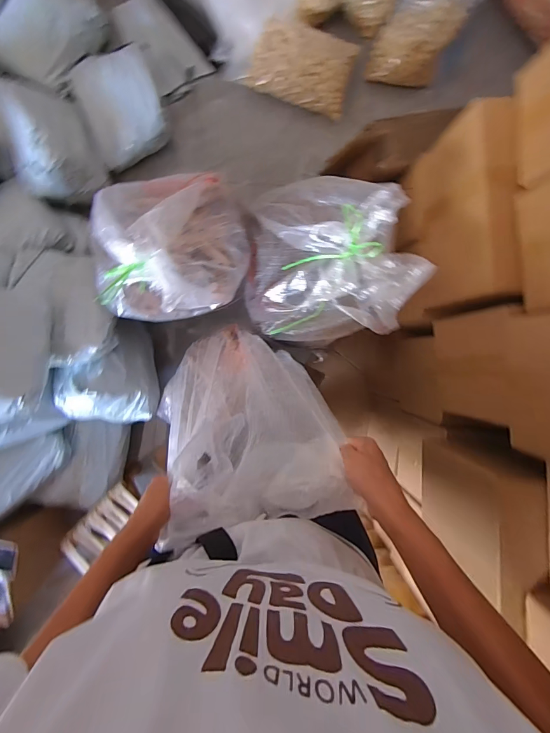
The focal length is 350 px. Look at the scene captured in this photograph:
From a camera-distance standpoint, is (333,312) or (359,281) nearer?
(359,281)

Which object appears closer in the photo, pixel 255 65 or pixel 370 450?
pixel 370 450

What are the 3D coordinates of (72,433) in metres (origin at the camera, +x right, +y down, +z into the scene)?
(-0.648, 0.199, 1.102)

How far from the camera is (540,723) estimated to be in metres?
0.34

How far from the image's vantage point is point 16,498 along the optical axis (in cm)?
98.8

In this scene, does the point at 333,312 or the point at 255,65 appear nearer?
the point at 333,312

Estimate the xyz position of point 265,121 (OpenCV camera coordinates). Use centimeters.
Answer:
(-3.8, -94.8, 123.3)

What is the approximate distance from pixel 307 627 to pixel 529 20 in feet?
6.19

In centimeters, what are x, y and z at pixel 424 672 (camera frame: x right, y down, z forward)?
(8.2, 16.9, 24.4)

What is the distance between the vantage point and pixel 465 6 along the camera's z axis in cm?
111.5

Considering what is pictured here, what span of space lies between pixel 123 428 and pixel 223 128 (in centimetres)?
116.3

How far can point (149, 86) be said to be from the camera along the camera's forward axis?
3.310 feet

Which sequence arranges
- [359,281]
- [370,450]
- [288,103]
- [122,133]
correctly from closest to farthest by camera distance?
[370,450] → [359,281] → [122,133] → [288,103]

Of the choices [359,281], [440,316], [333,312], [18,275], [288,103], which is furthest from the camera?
[288,103]

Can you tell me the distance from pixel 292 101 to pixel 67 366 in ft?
3.91

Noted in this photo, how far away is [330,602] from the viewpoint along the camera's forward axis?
11.08 inches

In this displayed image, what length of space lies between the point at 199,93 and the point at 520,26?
118.6 centimetres

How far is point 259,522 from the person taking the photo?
0.48 metres

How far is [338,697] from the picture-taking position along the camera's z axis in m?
0.22

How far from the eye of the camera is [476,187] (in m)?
0.62

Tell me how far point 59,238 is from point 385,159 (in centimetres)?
102.0

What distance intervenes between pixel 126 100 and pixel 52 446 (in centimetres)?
110.8

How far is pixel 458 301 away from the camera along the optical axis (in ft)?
2.39
